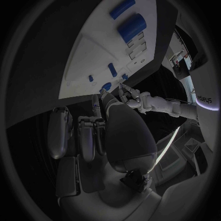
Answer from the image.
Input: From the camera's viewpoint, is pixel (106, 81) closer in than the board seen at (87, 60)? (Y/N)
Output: N.
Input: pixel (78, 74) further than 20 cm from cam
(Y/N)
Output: N.
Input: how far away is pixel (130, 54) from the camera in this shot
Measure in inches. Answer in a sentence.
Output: Along the camera's viewing axis, pixel (130, 54) is 6.3 in out.
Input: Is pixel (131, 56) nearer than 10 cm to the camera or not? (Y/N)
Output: N.
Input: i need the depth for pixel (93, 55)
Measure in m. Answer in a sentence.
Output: From the lens, pixel (93, 55) is about 0.120 m away.
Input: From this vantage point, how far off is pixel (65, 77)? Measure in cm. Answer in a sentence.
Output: In this image, the depth of pixel (65, 77) is roughly 12.6 cm.
